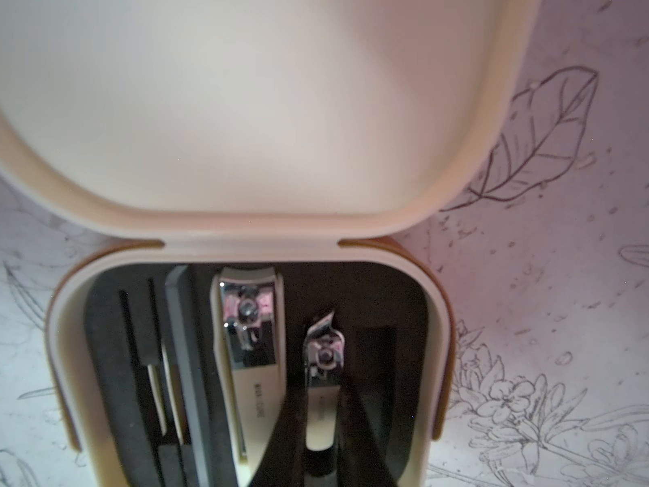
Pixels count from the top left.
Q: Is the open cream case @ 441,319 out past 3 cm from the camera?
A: yes
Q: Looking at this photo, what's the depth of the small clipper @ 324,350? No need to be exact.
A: roughly 8 cm
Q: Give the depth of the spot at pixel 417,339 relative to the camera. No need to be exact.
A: roughly 8 cm
